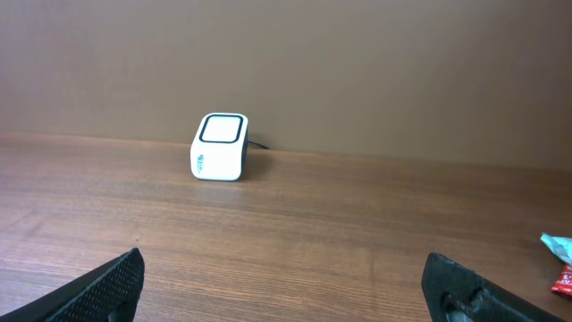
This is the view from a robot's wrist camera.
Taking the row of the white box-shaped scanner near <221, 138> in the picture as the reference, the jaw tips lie below it.
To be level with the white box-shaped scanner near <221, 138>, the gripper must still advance 41.2 cm.
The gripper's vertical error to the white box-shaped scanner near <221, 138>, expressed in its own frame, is 10.7 cm down.
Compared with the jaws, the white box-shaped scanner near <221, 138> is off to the left.
